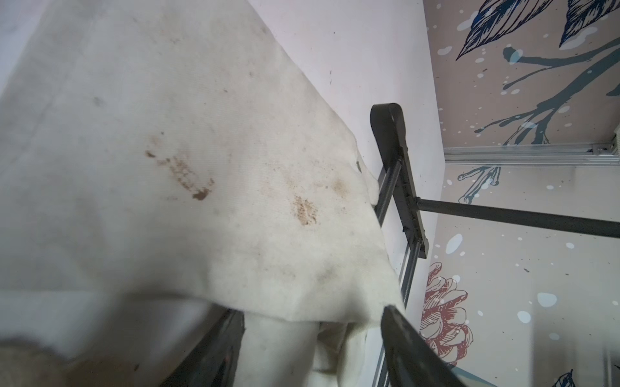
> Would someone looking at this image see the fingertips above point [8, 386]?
Yes.
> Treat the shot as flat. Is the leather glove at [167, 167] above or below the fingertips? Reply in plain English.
The leather glove at [167, 167] appears above the fingertips in the shot.
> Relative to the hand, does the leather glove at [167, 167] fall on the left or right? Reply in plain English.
It's left for the leather glove at [167, 167].
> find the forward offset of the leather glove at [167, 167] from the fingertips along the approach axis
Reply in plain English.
Close to 1.7 centimetres.
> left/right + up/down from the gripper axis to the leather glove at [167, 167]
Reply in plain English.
Shift 5.7 centimetres left and 5.8 centimetres up.
